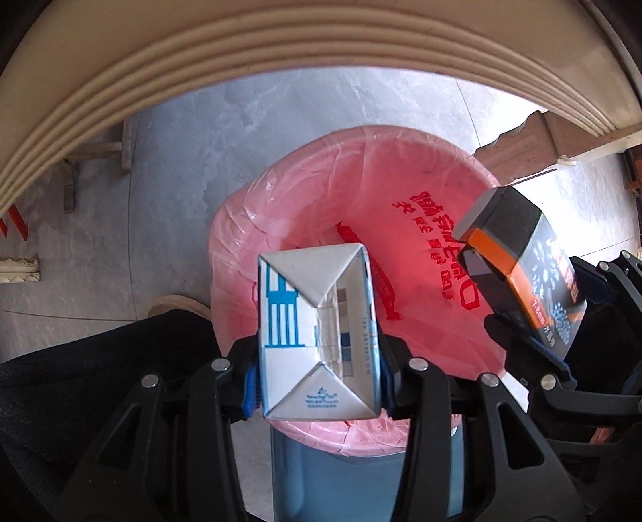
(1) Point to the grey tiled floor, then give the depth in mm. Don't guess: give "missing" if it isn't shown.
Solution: 281,120, 411 mm
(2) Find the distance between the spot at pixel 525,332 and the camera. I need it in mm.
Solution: 76
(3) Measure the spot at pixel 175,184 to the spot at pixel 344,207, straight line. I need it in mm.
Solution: 339
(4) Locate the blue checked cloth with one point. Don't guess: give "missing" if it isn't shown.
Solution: missing
